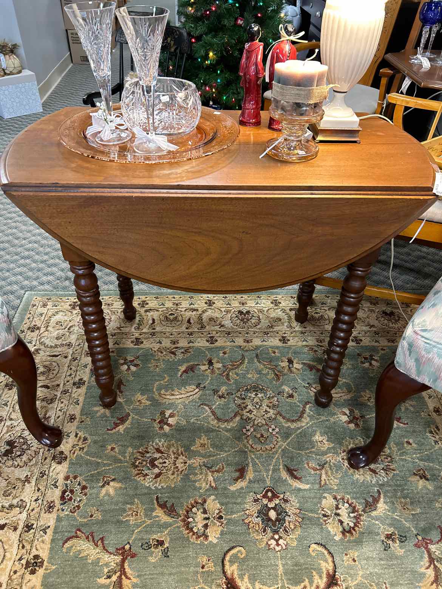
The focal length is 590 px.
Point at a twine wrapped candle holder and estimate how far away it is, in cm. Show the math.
Pixel: (297, 108)
Edge pixels: (290, 161), (303, 62)
Span in pixels = sqrt((303 - 290)^2 + (161 - 62)^2) = 100 px
Real span ≈ 19.0 cm
Depth = focal length * real span / span in pixels = 590 * 19.0 / 100 = 112.1 cm
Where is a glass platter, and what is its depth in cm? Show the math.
Pixel: (125, 153)
Edge pixels: (60, 141), (238, 133)
Span in pixels = sqrt((238 - 60)^2 + (141 - 133)^2) = 178 px
Real span ≈ 36.4 cm
Depth = focal length * real span / span in pixels = 590 * 36.4 / 178 = 120.7 cm
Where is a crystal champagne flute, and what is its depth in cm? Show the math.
Pixel: (146, 59)
Edge pixels: (142, 5), (150, 153)
Span in pixels = sqrt((150 - 142)^2 + (153 - 5)^2) = 148 px
Real span ≈ 28.2 cm
Depth = focal length * real span / span in pixels = 590 * 28.2 / 148 = 112.4 cm
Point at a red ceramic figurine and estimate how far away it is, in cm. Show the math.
Pixel: (280, 57)
Edge pixels: (269, 128), (286, 24)
Span in pixels = sqrt((286 - 269)^2 + (128 - 24)^2) = 105 px
Real span ≈ 21.5 cm
Depth = focal length * real span / span in pixels = 590 * 21.5 / 105 = 120.8 cm
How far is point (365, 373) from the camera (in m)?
1.50
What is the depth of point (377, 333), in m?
1.63
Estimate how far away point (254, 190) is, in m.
1.05
